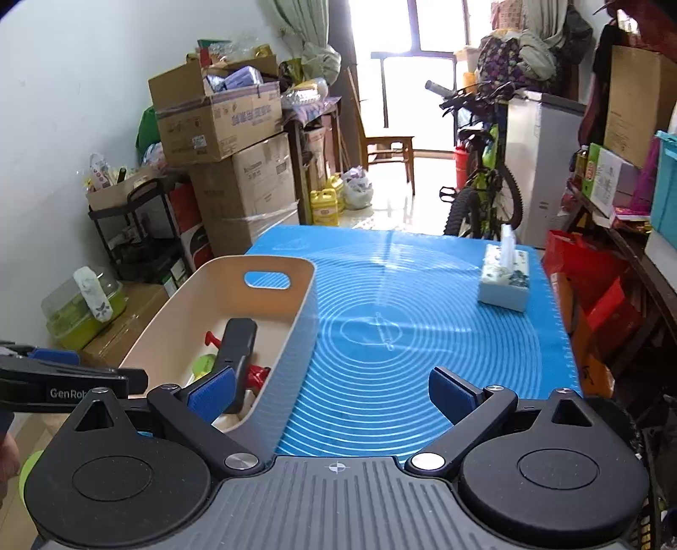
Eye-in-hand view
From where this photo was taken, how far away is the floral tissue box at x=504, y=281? ~48.4 centimetres.
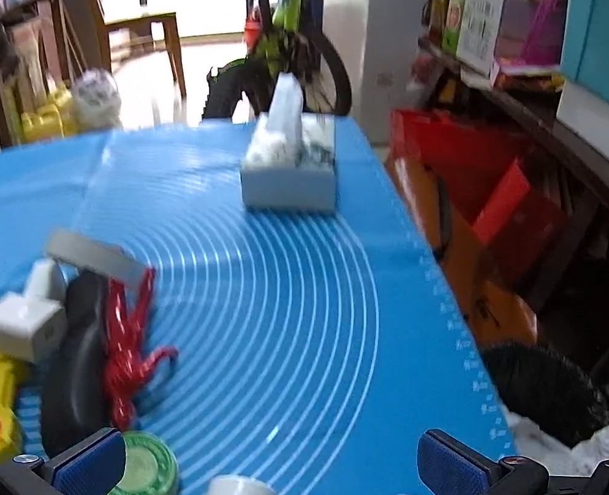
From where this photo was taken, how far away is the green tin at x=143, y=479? ~21.8 centimetres.
